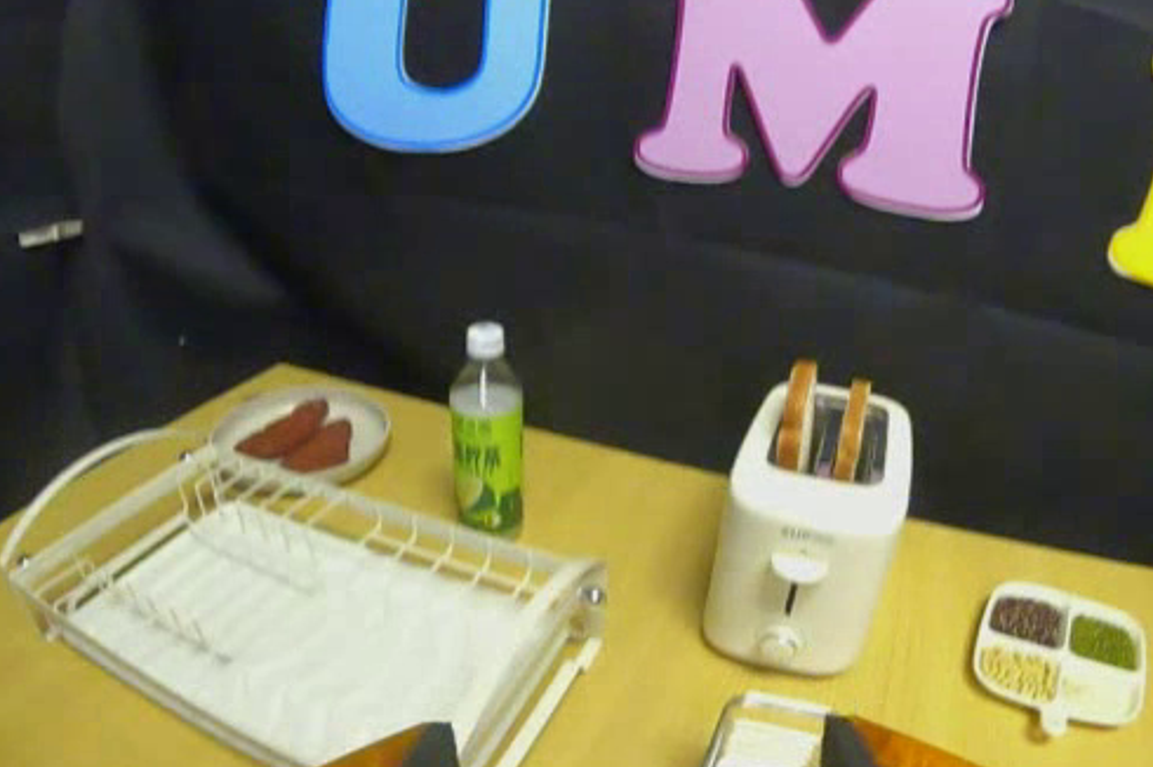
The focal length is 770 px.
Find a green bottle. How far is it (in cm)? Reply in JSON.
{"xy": [488, 394], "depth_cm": 59.4}
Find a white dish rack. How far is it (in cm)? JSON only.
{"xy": [318, 617], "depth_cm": 53.3}
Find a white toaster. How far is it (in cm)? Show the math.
Pixel: (810, 523)
Endpoints: (725, 512), (896, 546)
Size in pixels = sqrt((896 - 725)^2 + (546 - 512)^2) = 174 px
Actual size ≈ 11.3 cm
Distance = focal length * actual size / size in pixels = 770 * 11.3 / 174 = 50.0 cm
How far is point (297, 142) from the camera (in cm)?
78.9
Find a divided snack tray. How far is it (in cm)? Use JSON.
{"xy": [1062, 652], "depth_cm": 50.6}
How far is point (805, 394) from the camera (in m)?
0.537
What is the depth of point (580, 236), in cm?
77.9
